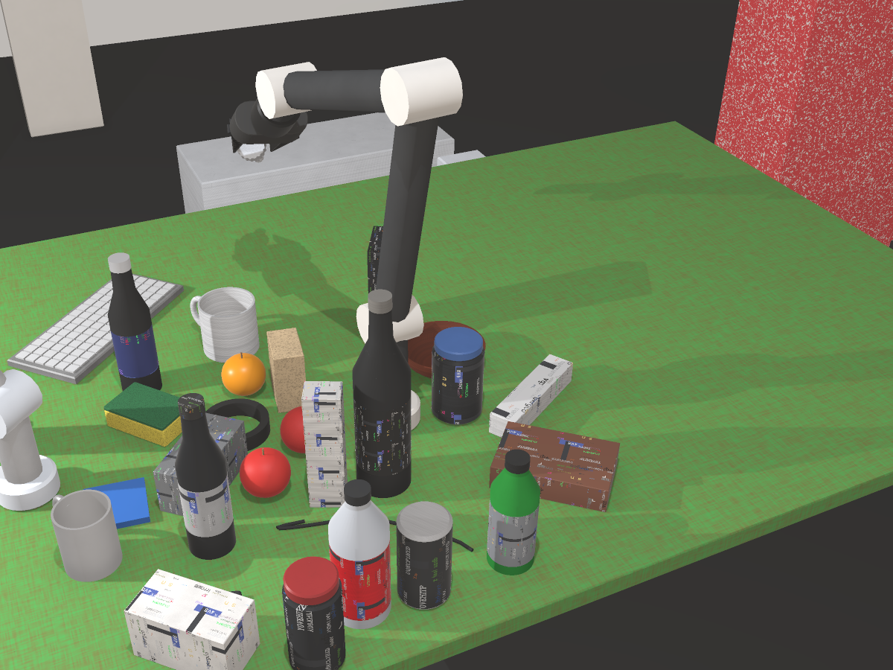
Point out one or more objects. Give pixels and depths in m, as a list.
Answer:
- keyboard (86, 333): 1.686 m
- box (192, 624): 1.119 m

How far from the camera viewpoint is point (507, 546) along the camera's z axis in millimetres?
1260

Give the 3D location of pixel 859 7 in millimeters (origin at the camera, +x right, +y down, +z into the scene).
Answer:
(1214, -961, 3015)

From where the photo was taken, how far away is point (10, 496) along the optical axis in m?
1.35

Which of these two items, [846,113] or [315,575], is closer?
[315,575]

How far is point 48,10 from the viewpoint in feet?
13.72

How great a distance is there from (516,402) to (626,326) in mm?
338

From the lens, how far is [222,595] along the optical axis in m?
1.15

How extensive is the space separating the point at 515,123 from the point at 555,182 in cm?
248.8

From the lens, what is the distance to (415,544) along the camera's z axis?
1.18 metres

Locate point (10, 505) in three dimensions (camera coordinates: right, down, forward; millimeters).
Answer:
(-577, 226, 1358)

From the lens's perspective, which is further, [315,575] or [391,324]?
[391,324]

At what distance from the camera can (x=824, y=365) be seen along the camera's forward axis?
1.68 meters

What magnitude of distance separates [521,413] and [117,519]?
0.57m

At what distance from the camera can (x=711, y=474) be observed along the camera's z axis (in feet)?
4.76

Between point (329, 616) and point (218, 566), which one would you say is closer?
point (329, 616)

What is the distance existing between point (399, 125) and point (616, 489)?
59.2 cm

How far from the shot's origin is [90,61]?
14.303 ft
